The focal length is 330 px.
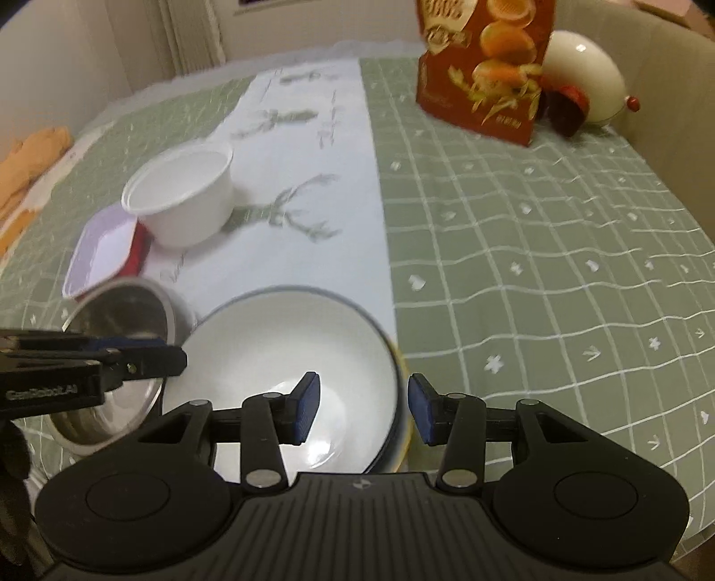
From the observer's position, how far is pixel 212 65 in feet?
5.238

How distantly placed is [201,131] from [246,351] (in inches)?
24.17

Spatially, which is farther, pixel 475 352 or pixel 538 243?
pixel 538 243

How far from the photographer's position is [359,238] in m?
0.341

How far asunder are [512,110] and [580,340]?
0.389m

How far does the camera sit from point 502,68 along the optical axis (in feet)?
1.282

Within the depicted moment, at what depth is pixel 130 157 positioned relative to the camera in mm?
560

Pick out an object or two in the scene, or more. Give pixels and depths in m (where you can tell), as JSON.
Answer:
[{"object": "steel bowl", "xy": [116, 322], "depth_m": 0.271}, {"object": "white egg-shaped ornament", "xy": [581, 76], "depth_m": 0.393}, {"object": "pink-and-red rectangular dish", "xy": [105, 250], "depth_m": 0.372}, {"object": "white paper bowl", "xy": [183, 197]}, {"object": "red quail-egg bag", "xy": [483, 67], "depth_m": 0.407}, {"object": "yellow-rimmed plate", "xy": [405, 429]}]

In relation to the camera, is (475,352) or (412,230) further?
(412,230)

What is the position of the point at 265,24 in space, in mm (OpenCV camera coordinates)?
(-602, -1727, 1481)

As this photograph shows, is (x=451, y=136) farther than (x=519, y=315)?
Yes

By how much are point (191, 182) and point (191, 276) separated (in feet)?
0.468

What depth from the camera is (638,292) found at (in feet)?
0.888

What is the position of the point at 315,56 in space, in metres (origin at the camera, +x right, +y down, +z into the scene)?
(-0.148, -0.792, 0.861)

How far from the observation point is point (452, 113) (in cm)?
48.9

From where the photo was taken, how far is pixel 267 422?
0.078 m

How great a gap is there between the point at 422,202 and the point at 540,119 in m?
0.395

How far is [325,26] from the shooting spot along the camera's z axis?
4.970 feet
